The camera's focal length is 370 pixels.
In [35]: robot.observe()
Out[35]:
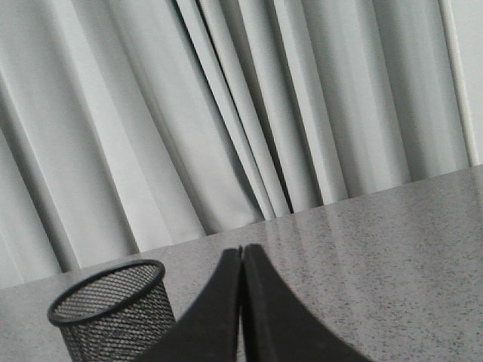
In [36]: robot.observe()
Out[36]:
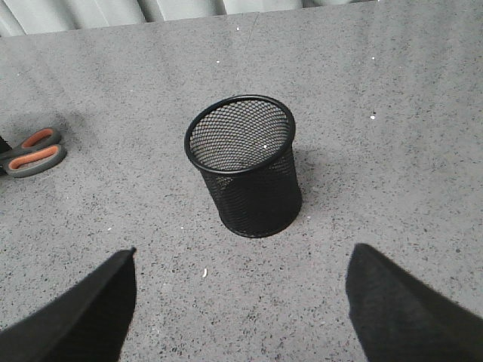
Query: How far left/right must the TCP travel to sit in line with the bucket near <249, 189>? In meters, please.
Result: 0.005m right
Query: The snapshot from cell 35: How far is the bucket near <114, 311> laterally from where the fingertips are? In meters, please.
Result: 0.088m left
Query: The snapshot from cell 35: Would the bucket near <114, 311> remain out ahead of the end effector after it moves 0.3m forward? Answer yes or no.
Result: No
